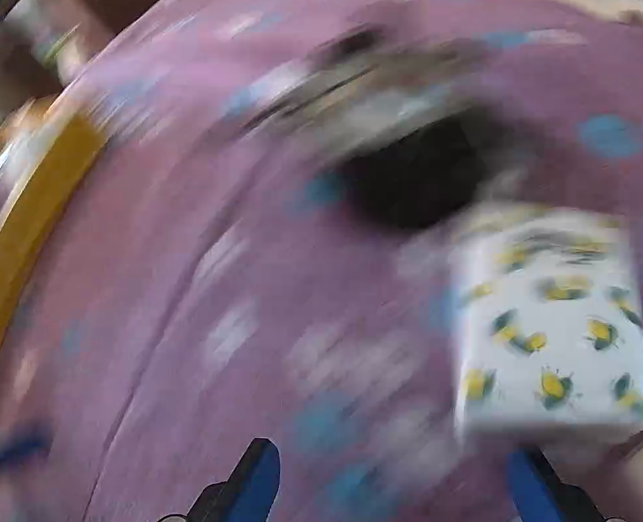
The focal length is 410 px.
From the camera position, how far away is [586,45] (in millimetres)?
182

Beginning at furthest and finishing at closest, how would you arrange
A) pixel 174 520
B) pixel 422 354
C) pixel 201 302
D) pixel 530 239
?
pixel 201 302
pixel 422 354
pixel 530 239
pixel 174 520

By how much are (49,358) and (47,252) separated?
9.1cm

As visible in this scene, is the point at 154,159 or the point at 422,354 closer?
the point at 422,354

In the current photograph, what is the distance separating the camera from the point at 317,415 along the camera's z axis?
0.13m

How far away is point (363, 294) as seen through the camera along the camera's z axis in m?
0.15

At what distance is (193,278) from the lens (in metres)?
0.18

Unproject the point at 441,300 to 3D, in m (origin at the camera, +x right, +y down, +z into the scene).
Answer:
(0.041, 0.013, 0.136)

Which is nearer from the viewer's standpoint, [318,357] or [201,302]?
[318,357]

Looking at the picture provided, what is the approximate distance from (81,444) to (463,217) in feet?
0.67

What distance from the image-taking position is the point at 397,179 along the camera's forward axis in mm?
125

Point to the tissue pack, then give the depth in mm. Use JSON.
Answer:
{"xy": [556, 332], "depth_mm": 85}

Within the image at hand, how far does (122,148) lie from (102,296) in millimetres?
131

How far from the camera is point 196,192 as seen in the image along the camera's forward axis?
0.21m

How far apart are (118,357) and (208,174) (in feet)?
0.34

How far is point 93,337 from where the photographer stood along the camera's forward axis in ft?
0.62

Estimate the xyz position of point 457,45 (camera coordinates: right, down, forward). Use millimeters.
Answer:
(72, -132, 207)

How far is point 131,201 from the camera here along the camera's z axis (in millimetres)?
230
